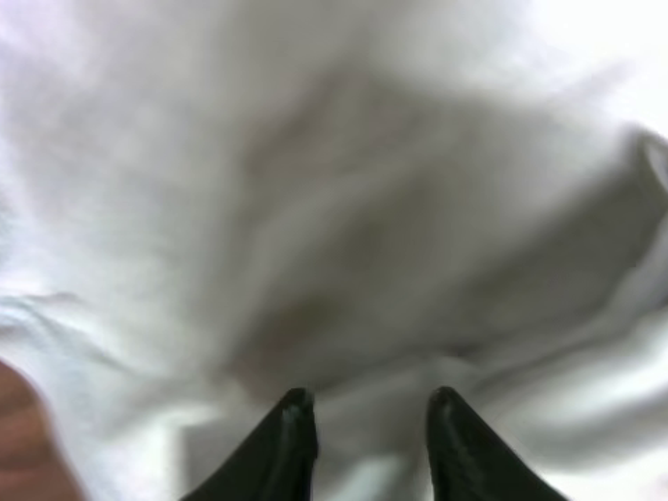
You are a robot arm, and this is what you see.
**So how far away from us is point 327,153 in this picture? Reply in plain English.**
The estimated depth of point 327,153 from the camera is 123 mm.

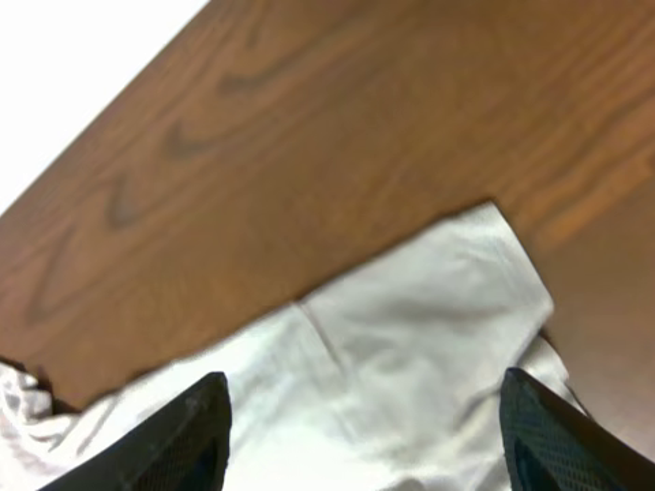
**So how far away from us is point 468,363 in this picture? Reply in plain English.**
The estimated depth of point 468,363 from the camera is 334 mm.

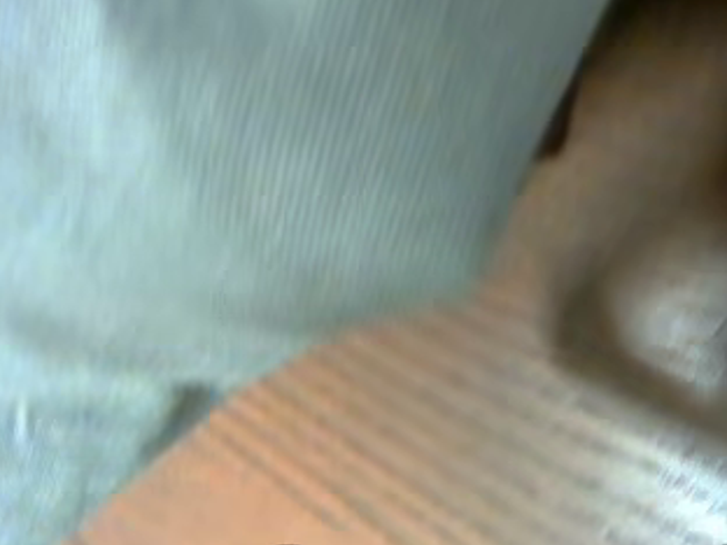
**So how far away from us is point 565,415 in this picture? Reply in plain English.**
The estimated depth of point 565,415 from the camera is 126 mm.

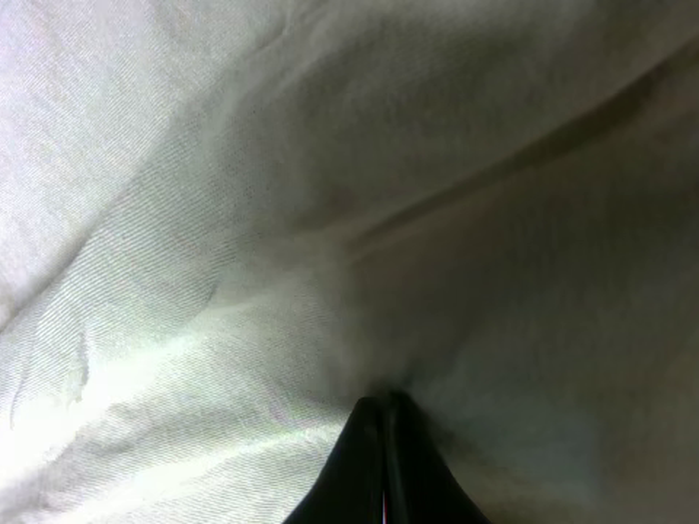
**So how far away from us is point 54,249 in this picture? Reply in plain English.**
The estimated depth of point 54,249 from the camera is 130 mm.

